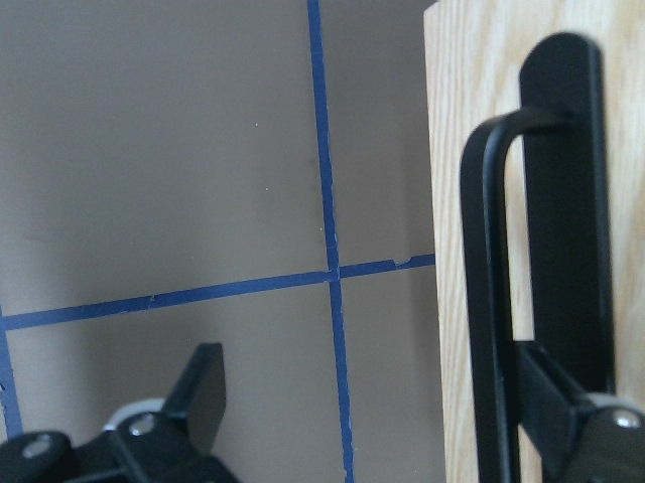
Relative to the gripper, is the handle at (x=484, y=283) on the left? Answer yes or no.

no

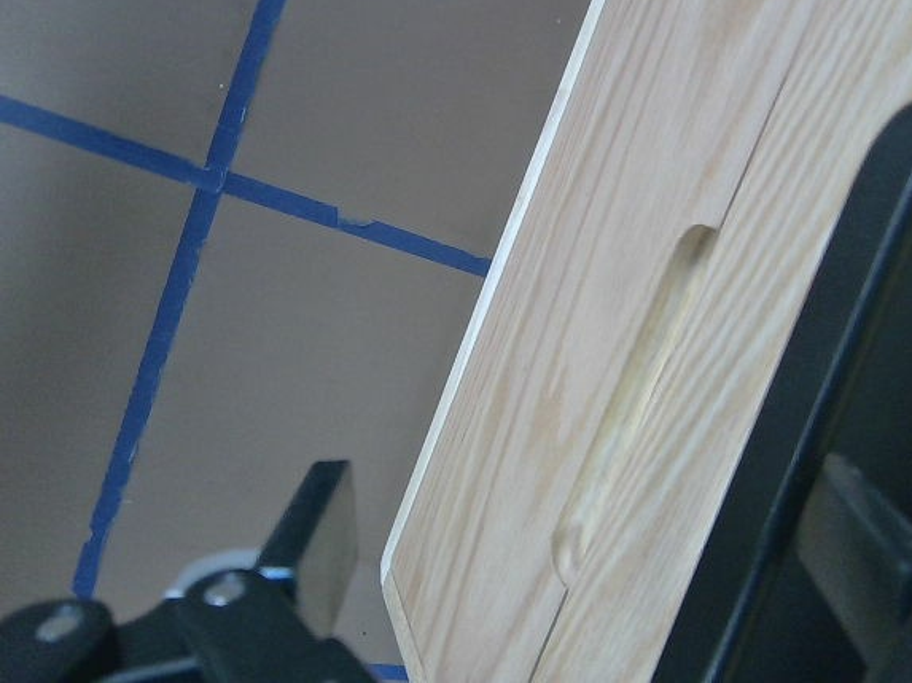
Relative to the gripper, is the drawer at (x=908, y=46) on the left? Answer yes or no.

no

